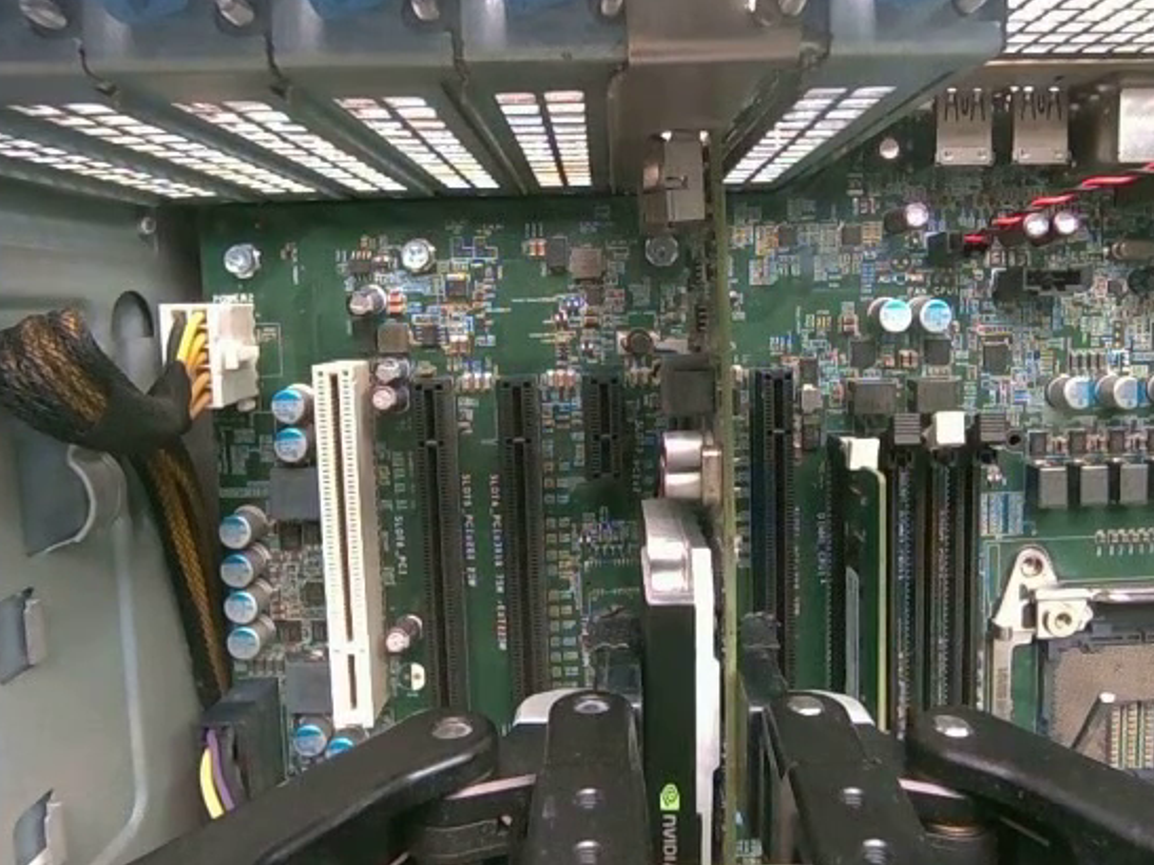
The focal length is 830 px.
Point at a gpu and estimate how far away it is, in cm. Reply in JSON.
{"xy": [678, 619], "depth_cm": 13.2}
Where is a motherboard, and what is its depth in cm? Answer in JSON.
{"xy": [517, 311], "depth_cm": 20.2}
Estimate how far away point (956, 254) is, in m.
0.204
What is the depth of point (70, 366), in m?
0.133
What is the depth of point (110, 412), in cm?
13.7
